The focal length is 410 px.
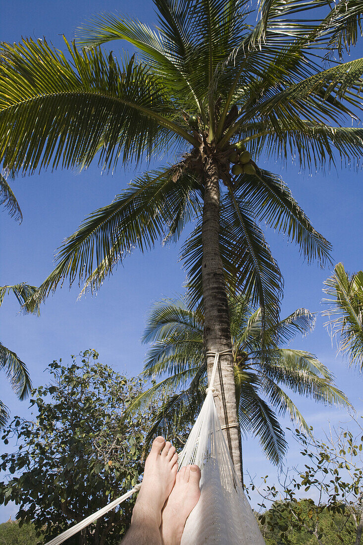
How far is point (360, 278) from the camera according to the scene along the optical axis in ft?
16.8

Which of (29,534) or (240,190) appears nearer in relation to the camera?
(240,190)

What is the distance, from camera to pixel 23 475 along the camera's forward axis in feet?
13.8

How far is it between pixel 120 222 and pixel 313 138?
72.8 inches

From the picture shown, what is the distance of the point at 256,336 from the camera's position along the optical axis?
25.0 ft

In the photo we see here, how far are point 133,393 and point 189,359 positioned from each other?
1.60 metres

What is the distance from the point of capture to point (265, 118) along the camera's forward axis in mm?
3109

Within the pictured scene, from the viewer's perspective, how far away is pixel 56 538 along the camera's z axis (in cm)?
168

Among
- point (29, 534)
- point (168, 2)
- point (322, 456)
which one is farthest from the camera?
point (29, 534)

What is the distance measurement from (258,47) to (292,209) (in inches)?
64.7

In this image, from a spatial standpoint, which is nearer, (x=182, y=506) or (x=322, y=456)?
(x=182, y=506)

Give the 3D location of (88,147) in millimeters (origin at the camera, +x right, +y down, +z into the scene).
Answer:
(-725, -969, 3172)

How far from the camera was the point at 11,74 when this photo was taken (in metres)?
2.58

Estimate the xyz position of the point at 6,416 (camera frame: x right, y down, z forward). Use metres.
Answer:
(-3.59, 2.94, 8.34)

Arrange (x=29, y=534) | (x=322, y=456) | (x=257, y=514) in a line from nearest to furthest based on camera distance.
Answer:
1. (x=322, y=456)
2. (x=257, y=514)
3. (x=29, y=534)

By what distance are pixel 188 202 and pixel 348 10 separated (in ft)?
7.54

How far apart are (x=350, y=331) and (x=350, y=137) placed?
251cm

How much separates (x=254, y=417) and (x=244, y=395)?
1.62ft

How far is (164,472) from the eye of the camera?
6.86 feet

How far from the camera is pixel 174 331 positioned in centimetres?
735

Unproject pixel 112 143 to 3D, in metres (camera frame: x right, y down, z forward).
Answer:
(-0.56, -1.04, 3.29)

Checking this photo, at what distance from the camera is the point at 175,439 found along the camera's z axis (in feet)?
18.1

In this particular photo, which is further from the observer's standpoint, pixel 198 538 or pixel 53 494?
pixel 53 494
